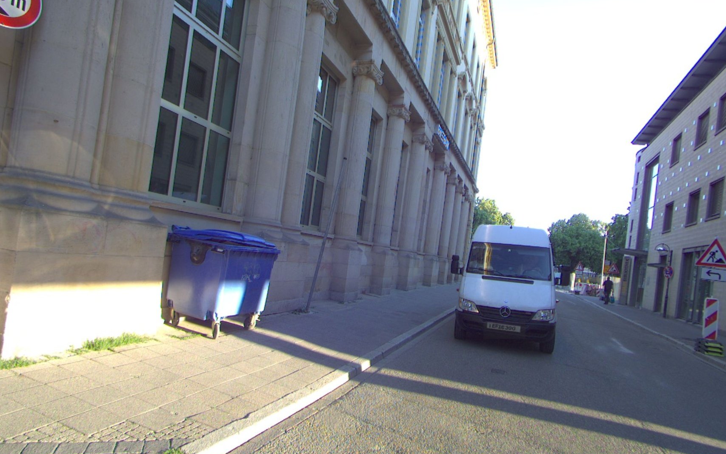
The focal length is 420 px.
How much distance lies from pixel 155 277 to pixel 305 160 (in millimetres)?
3932

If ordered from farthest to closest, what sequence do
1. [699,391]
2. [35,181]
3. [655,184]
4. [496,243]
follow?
[655,184] → [496,243] → [699,391] → [35,181]

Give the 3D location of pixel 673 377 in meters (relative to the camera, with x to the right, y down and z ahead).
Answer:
(5.58, 2.60, 7.36)

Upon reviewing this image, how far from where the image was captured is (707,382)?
24.3ft

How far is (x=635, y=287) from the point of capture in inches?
1119

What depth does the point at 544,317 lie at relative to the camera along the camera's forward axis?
7479 millimetres

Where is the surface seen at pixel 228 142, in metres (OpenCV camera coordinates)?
(-2.31, -1.38, 7.35)

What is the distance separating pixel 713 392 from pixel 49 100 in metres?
9.79

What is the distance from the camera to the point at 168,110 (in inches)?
237

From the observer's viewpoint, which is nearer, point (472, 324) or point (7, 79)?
point (7, 79)

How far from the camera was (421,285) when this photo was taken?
19.8 meters

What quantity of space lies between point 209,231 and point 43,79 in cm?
245

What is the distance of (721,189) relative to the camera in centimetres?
1724

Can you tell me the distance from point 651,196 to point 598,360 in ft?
85.5

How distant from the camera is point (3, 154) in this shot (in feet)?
13.3

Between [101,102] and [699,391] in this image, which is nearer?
[101,102]

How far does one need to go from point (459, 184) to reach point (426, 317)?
17.3 m

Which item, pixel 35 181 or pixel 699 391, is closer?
pixel 35 181

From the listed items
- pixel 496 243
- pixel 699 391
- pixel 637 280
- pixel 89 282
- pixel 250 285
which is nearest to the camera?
pixel 89 282

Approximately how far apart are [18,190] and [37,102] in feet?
2.61

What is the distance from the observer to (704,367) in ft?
29.4

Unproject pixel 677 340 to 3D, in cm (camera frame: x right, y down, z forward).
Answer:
(973, 337, 1268)

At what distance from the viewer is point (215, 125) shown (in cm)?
702
